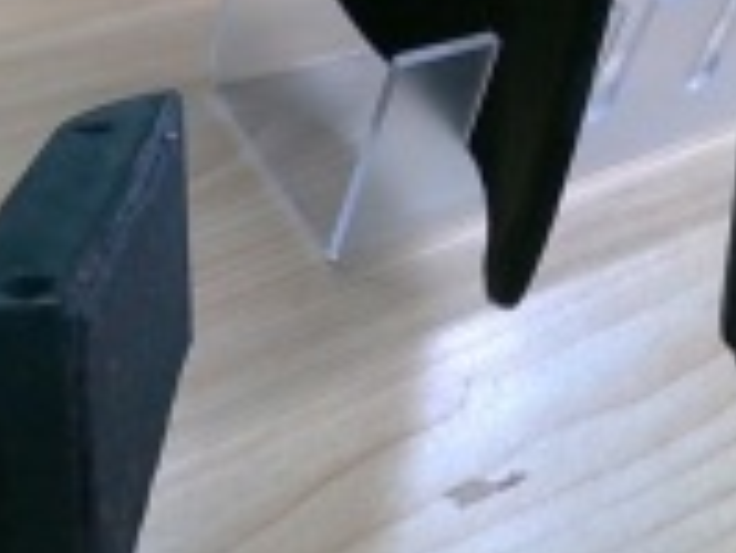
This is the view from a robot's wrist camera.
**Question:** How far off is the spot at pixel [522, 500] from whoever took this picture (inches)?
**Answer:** 10.5 in

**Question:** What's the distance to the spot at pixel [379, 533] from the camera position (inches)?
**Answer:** 10.0 in

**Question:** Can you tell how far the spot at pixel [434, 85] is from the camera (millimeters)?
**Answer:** 258 mm

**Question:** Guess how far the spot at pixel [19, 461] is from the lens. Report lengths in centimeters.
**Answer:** 7.8 cm

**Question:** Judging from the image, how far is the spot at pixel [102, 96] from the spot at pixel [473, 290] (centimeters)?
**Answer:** 10.8 cm

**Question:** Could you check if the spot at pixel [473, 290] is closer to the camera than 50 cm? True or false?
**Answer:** true

